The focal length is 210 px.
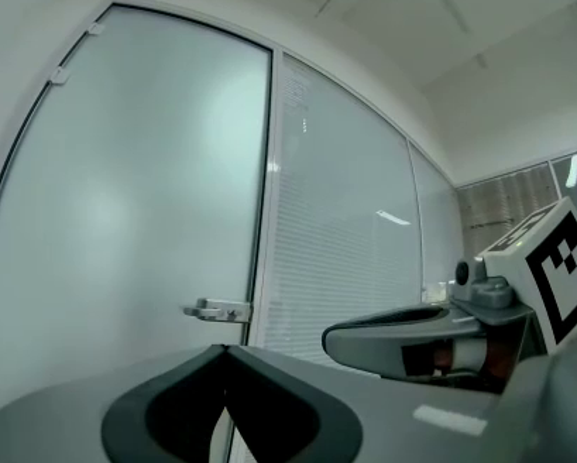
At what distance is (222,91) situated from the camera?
2.401ft

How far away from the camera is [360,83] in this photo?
1.33 m

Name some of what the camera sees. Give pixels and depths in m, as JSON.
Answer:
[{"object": "door", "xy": [124, 216], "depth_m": 0.468}]

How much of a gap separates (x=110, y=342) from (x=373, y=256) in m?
1.08

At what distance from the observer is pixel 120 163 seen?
481 mm

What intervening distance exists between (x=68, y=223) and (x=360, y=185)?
3.819 feet

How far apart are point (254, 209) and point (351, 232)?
46.8 centimetres

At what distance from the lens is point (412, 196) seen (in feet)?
4.60

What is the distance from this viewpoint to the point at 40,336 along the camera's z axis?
26.4 cm

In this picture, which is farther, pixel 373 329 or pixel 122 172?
pixel 122 172

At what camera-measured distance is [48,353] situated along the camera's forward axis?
0.27 metres

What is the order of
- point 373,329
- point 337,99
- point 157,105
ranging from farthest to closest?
point 337,99
point 157,105
point 373,329

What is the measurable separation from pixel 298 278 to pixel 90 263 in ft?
2.15

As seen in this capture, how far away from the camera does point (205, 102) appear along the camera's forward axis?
2.237 feet

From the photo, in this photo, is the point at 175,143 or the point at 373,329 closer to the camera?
the point at 373,329

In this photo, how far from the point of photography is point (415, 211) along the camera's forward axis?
1395 millimetres

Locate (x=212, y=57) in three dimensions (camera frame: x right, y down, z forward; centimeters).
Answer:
(-27.2, -76.0, 74.2)

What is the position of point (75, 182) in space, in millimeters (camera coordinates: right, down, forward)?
(-570, -154, 393)
